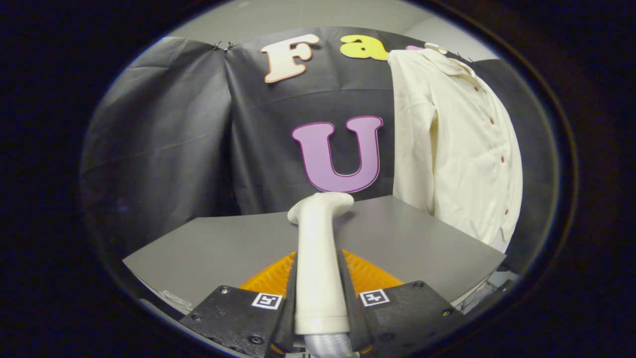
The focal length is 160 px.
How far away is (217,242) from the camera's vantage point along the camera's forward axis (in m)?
0.21

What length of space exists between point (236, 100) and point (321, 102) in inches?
13.09

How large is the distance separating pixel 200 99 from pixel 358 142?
0.60 metres

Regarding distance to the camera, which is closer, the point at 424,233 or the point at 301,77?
the point at 424,233

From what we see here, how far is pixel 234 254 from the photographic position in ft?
0.57

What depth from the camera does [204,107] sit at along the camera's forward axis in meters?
0.38

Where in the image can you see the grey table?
[209,244]

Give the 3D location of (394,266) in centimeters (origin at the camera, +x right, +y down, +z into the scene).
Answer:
(6.7, 8.5, 12.1)

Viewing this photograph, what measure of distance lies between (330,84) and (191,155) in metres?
0.55

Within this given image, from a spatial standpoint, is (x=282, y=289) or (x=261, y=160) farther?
(x=261, y=160)

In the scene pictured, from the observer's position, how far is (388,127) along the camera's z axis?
52.2 cm

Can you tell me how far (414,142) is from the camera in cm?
22.2

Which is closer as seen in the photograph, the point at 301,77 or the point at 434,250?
the point at 434,250

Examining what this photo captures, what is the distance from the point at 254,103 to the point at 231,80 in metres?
0.20

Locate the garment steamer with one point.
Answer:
(318, 248)

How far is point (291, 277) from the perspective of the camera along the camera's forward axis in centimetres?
9.6

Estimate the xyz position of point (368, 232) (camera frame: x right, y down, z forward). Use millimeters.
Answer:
(62, 71, 200)

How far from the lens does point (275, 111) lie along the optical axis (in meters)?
0.54

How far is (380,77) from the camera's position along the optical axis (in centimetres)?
48.2
